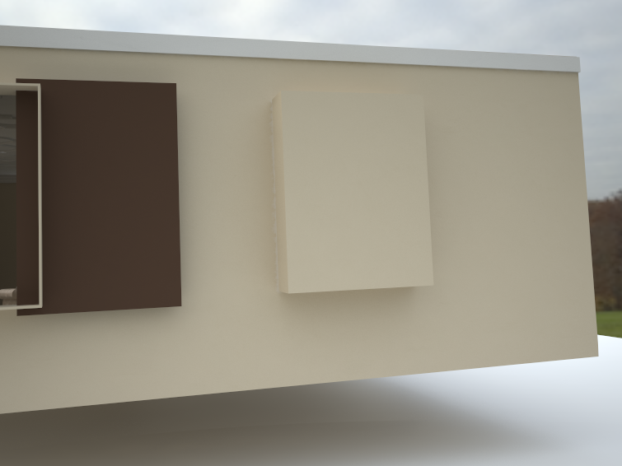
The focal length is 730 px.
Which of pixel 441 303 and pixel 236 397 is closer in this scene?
pixel 441 303

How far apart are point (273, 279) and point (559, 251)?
233 centimetres

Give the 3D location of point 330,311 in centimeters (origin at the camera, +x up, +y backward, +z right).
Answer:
(-55, -520, 14)

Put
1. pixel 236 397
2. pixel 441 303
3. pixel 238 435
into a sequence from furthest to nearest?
pixel 236 397, pixel 238 435, pixel 441 303

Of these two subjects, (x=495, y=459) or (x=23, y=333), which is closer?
(x=23, y=333)

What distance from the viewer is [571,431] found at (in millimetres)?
6428

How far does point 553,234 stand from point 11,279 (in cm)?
971

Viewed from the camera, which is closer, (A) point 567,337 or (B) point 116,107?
(B) point 116,107

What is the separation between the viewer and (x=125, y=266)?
4672mm

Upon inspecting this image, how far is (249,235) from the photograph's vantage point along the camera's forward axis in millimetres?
5048

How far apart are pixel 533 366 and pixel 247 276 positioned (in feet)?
19.8

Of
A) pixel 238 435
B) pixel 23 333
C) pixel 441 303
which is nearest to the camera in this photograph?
pixel 23 333

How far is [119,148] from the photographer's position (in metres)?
4.69

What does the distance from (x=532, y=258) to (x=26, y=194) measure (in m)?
3.71

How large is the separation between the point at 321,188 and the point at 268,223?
18.4 inches

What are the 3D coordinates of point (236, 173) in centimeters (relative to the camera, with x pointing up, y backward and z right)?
(41, -503, -52)

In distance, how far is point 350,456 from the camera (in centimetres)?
592

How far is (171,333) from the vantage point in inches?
192

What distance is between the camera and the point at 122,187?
15.4ft

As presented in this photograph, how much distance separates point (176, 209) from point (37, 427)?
382 cm

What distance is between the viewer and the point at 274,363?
5.06m

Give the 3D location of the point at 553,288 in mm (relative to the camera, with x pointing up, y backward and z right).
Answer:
(-432, -5742, 1895)

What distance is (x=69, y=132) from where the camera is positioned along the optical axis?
4601 mm
